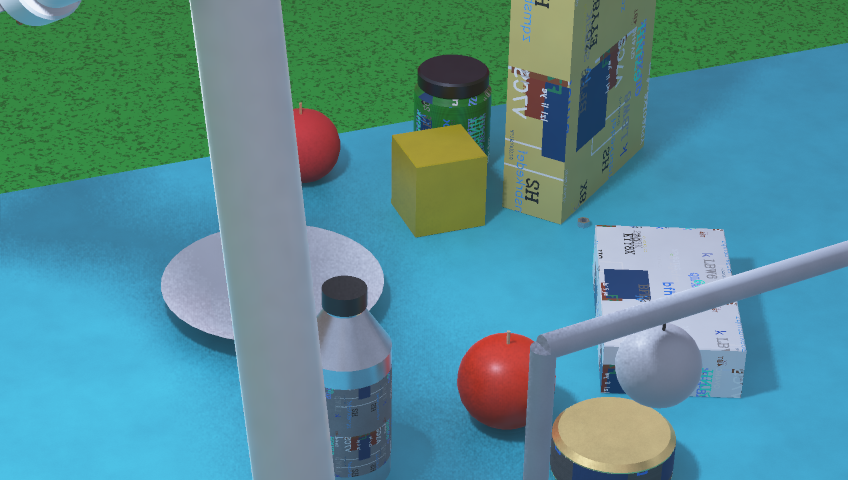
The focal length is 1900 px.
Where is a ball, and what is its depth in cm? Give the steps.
Location: (659, 366)
Edge pixels: (618, 380), (700, 355)
Size in the image = sqrt((700 - 618)^2 + (380 - 355)^2) = 86 px
Real size ≈ 4.2 cm
Depth = focal length * real size / size in the image = 1900 * 4.2 / 86 = 92.8 cm
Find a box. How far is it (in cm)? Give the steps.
Location: (438, 180)
Edge pixels: (431, 129), (447, 231)
Size in the image = sqrt((447 - 431)^2 + (231 - 129)^2) = 103 px
Real size ≈ 8.7 cm
Depth = focal length * real size / size in the image = 1900 * 8.7 / 103 = 160.5 cm
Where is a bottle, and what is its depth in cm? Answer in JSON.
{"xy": [356, 381], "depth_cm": 124.2}
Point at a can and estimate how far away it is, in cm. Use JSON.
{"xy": [612, 442], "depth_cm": 128.6}
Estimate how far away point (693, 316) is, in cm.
140.7
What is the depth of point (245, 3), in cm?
87.1
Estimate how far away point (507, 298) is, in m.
1.503
